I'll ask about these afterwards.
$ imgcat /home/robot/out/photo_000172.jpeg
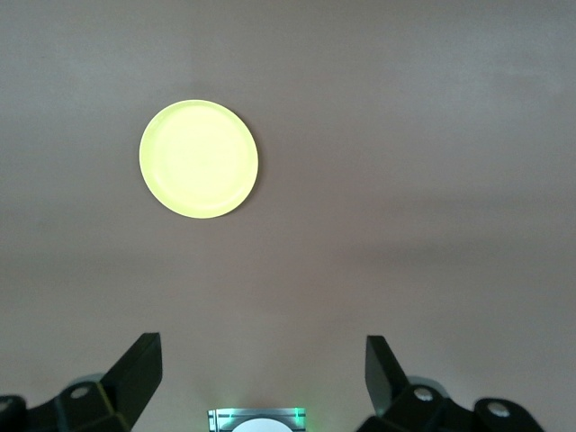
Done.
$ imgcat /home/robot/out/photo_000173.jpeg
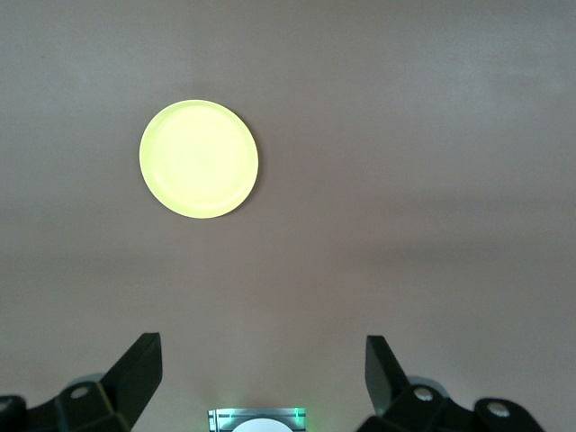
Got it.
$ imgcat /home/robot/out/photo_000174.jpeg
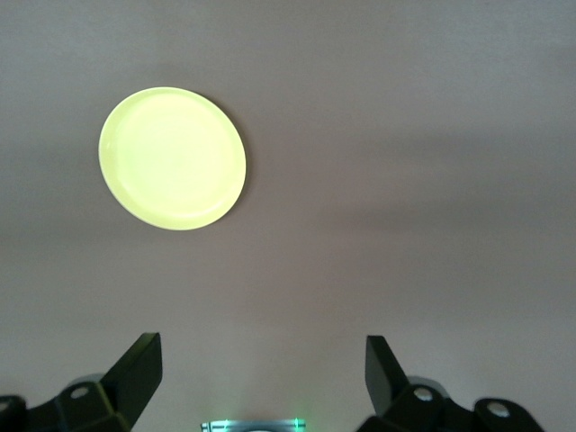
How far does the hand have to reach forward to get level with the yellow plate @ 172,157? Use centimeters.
30.7 centimetres
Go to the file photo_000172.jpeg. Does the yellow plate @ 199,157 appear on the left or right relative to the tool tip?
left
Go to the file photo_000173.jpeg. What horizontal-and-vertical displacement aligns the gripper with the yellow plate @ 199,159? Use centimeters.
left: 13.1 centimetres, up: 10.6 centimetres
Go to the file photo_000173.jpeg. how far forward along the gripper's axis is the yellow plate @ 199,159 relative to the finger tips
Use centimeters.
41.1 centimetres
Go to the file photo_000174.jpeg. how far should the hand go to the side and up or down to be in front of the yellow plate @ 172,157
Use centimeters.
left: 14.1 centimetres, up: 10.3 centimetres
